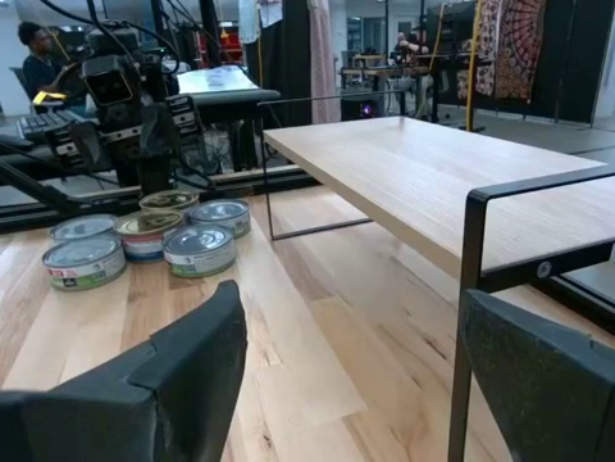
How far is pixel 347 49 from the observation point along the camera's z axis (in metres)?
3.894

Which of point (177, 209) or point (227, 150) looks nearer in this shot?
point (177, 209)

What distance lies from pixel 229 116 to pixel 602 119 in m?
4.353

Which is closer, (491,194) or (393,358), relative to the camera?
(491,194)

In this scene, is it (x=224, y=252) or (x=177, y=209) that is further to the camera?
(x=177, y=209)

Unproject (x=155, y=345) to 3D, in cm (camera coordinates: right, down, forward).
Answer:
(-2.6, 2.0, 7.2)

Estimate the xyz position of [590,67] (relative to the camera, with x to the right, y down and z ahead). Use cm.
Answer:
(267.3, -154.6, 381.3)

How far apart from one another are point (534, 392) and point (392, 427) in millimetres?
225

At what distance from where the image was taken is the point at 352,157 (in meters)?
0.366

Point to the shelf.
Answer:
[482,180]

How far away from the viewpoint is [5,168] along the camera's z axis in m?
0.632

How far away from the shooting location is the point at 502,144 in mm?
381

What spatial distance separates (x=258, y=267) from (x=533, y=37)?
181.60 inches

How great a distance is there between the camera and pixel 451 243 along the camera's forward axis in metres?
0.193

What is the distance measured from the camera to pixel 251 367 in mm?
339

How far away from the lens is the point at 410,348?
34.8 cm

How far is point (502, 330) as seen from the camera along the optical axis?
8.4cm

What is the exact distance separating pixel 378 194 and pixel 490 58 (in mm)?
4806
